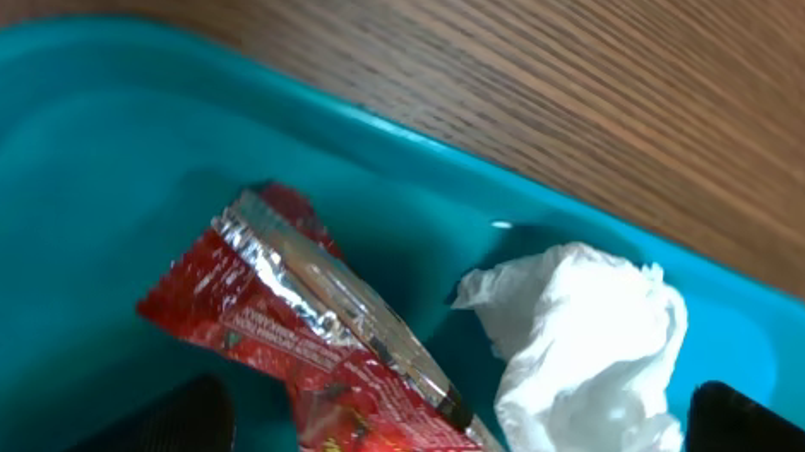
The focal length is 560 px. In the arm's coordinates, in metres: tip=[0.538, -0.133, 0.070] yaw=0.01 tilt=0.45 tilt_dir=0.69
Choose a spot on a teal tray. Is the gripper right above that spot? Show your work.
Teal tray: at (67, 154)
Where the gripper would land: (403, 328)
Gap right in the picture ≈ -0.072 m
Gap up in the picture ≈ 0.038 m
Picture right, in the arm's axes = (cos(yaw), sin(yaw)) = (cos(0.01), sin(0.01)) = (1.000, 0.010)
Picture up, in the arm's axes = (-sin(yaw), cos(yaw)) = (-0.010, 1.000)
Move = gap right × picture right + gap up × picture up = -0.072 × (1.000, 0.010) + 0.038 × (-0.010, 1.000) = (-0.072, 0.037) m
Goal = tip + move = (0.538, -0.133) + (-0.072, 0.037) = (0.466, -0.096) m
Length of the move = √((-0.072)² + 0.037²) = 0.081 m
Lined up (within 0.02 m)? 0.081 ≥ 0.02, so no
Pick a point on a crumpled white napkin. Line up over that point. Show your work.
Crumpled white napkin: at (588, 351)
Where the gripper would land: (403, 328)
Gap right in the picture ≈ 0.055 m
Gap up in the picture ≈ -0.018 m
Picture right, in the arm's axes = (cos(yaw), sin(yaw)) = (cos(0.01), sin(0.01)) = (1.000, 0.010)
Picture up, in the arm's axes = (-sin(yaw), cos(yaw)) = (-0.010, 1.000)
Move = gap right × picture right + gap up × picture up = 0.055 × (1.000, 0.010) + (-0.018) × (-0.010, 1.000) = (0.055, -0.017) m
Goal = tip + move = (0.538, -0.133) + (0.055, -0.017) = (0.593, -0.150) m
Length of the move = √(0.055² + (-0.017)²) = 0.058 m
Lined up before moving (within 0.02 m)? 0.058 ≥ 0.02, so no
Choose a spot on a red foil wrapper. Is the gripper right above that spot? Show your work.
Red foil wrapper: at (316, 333)
Where the gripper would land: (403, 328)
Gap right in the picture ≈ -0.020 m
Gap up in the picture ≈ 0.002 m
Picture right, in the arm's axes = (cos(yaw), sin(yaw)) = (cos(0.01), sin(0.01)) = (1.000, 0.010)
Picture up, in the arm's axes = (-sin(yaw), cos(yaw)) = (-0.010, 1.000)
Move = gap right × picture right + gap up × picture up = -0.020 × (1.000, 0.010) + 0.002 × (-0.010, 1.000) = (-0.020, 0.002) m
Goal = tip + move = (0.538, -0.133) + (-0.020, 0.002) = (0.518, -0.131) m
Length of the move = √((-0.020)² + 0.002²) = 0.02010 m
Lined up (within 0.02 m)? 0.02010 ≥ 0.02, so no
